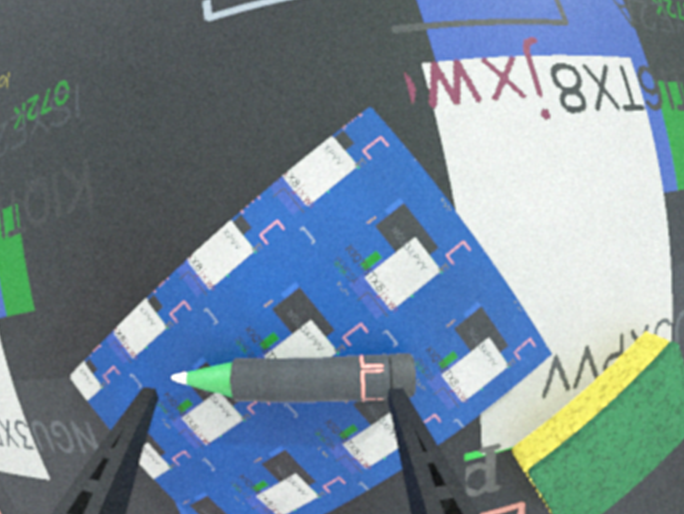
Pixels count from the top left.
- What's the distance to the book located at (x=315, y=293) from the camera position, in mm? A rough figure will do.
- 147 millimetres
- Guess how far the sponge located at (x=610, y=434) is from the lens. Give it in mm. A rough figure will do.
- 134 millimetres
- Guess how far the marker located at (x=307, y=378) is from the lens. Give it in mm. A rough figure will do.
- 133 millimetres
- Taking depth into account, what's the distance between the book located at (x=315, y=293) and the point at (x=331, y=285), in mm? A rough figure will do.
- 7 millimetres
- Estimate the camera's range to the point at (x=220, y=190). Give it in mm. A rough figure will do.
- 157 millimetres
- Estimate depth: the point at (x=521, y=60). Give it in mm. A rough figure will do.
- 151 millimetres
